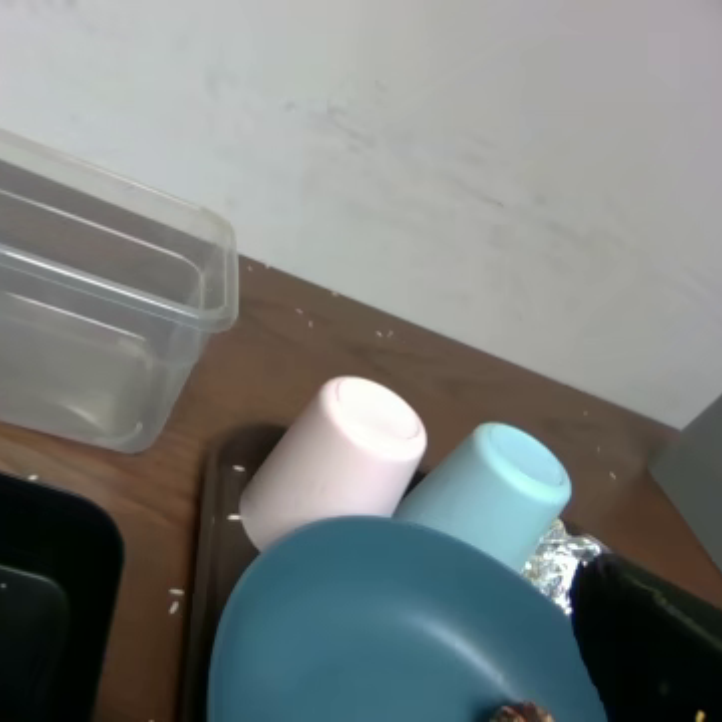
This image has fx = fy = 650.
1. Which side of the gripper, from the camera's view, would a correct description put the blue cup on, right or left?
right
2. If you kept only the pixel columns with index below width / 2, would the blue cup still be visible?
no
